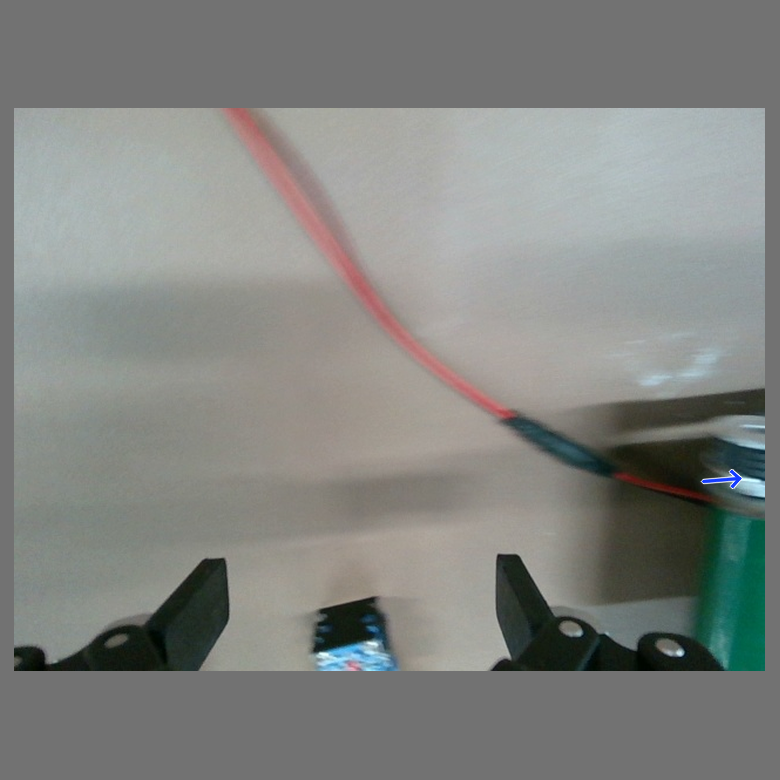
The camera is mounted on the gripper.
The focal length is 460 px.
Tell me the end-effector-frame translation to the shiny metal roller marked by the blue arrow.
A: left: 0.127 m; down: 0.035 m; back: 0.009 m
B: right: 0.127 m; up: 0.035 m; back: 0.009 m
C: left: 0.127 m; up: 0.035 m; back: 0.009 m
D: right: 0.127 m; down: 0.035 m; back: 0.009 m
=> B: right: 0.127 m; up: 0.035 m; back: 0.009 m
